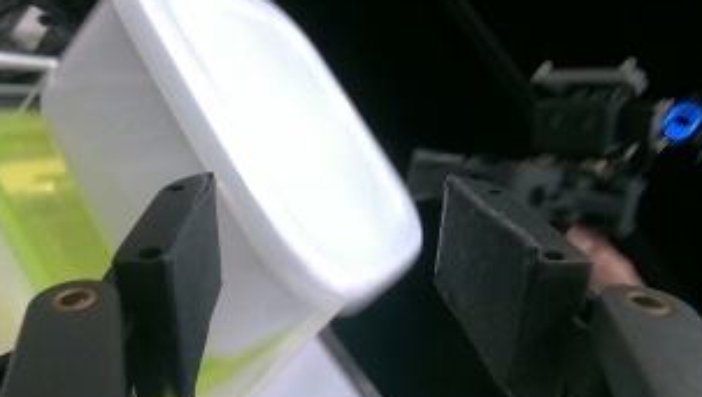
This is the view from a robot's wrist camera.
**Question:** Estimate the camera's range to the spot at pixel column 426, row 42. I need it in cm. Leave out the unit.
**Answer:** 121.2

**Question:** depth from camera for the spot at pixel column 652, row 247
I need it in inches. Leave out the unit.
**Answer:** 45.3

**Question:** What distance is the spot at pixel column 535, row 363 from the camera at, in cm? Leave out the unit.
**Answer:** 8.9

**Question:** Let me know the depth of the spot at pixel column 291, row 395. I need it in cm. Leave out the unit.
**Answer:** 55.3

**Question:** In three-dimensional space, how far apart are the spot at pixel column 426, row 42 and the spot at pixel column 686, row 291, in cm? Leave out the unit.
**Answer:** 78.6

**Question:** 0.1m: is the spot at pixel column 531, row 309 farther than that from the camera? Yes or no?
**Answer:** No

